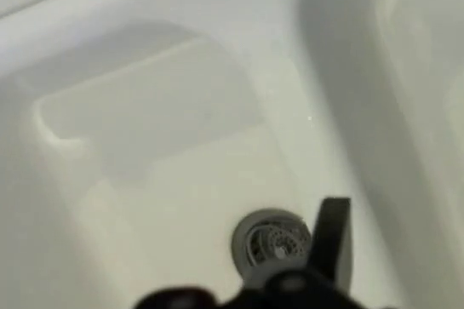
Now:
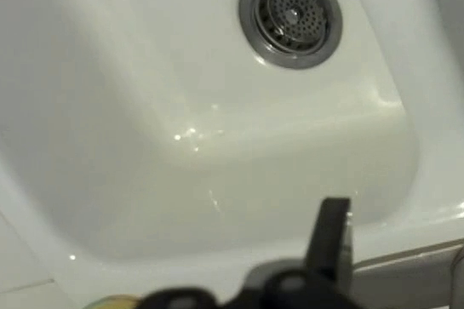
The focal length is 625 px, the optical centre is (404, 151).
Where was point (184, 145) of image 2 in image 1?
out of view
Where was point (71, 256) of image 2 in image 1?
out of view
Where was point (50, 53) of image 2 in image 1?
[49, 283]
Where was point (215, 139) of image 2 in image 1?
out of view
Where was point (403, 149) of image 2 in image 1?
out of view
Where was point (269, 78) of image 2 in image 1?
hidden
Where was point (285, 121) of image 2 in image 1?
out of view
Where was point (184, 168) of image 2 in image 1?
out of view
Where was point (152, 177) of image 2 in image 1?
out of view
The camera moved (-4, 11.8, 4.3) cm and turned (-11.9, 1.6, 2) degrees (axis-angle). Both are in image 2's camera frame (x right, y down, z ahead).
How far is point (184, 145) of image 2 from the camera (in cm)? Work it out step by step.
In image 1: out of view, so can't triangulate
Depth: about 76.6 cm
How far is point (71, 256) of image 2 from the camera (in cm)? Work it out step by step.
In image 1: out of view, so can't triangulate
Depth: about 61.7 cm
